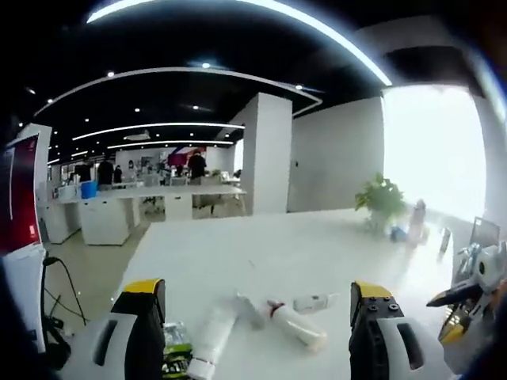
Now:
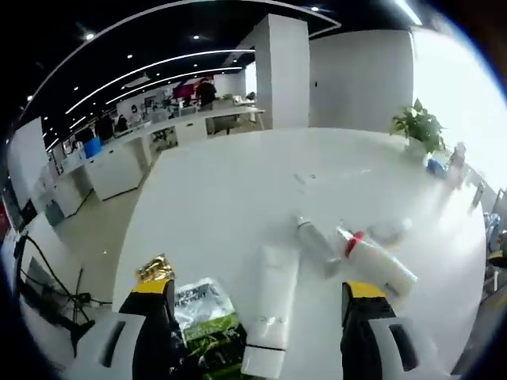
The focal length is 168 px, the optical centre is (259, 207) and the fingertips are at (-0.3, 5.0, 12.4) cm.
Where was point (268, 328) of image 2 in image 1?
[207, 350]
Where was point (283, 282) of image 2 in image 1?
[222, 328]
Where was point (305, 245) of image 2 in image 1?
[240, 310]
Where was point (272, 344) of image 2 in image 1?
[207, 359]
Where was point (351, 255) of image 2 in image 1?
[271, 317]
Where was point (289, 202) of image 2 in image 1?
[239, 279]
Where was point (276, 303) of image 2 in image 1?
[214, 338]
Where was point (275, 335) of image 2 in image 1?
[210, 355]
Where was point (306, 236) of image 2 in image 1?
[241, 304]
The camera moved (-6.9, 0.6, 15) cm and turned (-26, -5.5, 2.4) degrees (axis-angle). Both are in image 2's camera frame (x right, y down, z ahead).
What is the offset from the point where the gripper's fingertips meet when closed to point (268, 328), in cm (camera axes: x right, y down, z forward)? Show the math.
In image 1: (207, 350)
Lens distortion: too large to triangulate
Estimated depth: about 15.3 cm
Right of the camera: about 0.9 cm
Down from the camera: about 13.6 cm
Offset = (right, down, depth) - fingertips = (0.9, 13.6, 15.3) - (-0.3, 5.0, 12.4) = (1.2, 8.6, 2.9) cm
Between the fingers? no
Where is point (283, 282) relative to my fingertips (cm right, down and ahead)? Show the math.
In image 1: (222, 328)
Lens distortion: too large to triangulate
Estimated depth: about 21.4 cm
Right of the camera: about 3.3 cm
Down from the camera: about 10.4 cm
Offset = (right, down, depth) - fingertips = (3.3, 10.4, 21.4) - (-0.3, 5.0, 12.4) = (3.6, 5.4, 9.0) cm
Between the fingers? no
